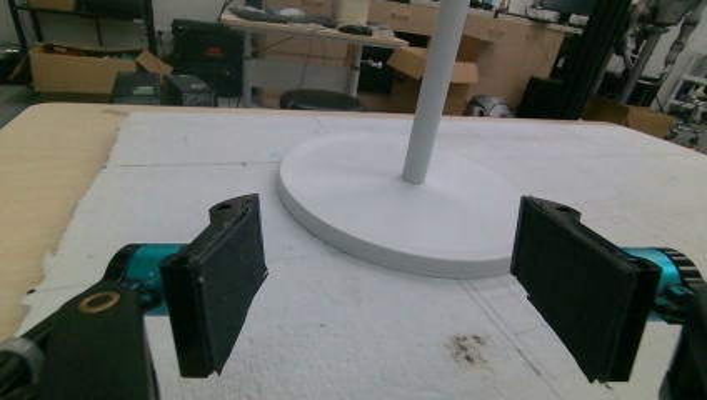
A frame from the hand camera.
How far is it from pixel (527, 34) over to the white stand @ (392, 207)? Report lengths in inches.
129.8 inches
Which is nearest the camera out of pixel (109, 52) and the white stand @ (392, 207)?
The white stand @ (392, 207)
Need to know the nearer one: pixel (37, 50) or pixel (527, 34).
Pixel (37, 50)
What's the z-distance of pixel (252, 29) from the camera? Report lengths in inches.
56.2 inches
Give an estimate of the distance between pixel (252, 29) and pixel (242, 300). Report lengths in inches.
61.5 inches
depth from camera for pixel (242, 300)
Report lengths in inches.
3.2 inches
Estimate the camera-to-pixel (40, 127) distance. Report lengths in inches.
13.9 inches
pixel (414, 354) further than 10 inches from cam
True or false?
False
